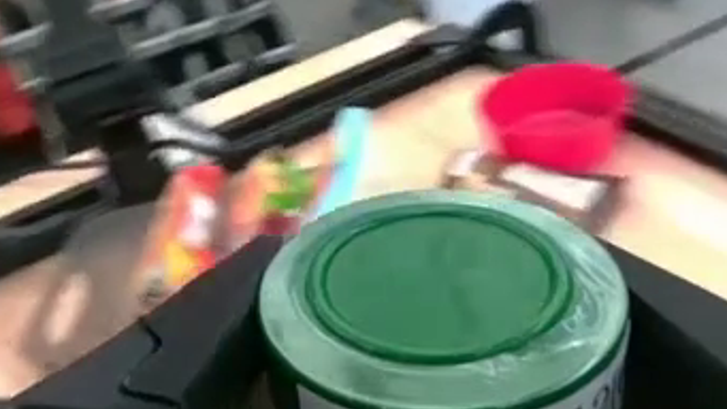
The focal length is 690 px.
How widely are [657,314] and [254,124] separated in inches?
25.07

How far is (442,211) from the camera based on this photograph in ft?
0.313

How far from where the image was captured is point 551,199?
0.485 m

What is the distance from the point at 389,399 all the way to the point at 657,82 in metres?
2.460

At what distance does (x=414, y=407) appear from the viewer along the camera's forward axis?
70 mm

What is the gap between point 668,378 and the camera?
7.6 cm

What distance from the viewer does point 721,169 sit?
1.625ft

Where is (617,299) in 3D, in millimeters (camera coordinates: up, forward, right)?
(-11, 79, 29)

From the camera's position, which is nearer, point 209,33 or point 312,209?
point 312,209

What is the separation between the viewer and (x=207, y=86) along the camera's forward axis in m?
2.268

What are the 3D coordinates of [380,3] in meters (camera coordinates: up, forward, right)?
(0.814, 2.731, 0.068)

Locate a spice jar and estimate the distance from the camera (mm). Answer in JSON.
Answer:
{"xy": [442, 316], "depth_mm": 80}

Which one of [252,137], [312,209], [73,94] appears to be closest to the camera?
[312,209]

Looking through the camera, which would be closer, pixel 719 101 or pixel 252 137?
pixel 252 137

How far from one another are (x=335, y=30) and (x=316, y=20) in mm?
231

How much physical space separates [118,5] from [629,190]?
1.895 m

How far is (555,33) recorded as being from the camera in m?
2.778

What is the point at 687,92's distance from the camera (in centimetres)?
219.7
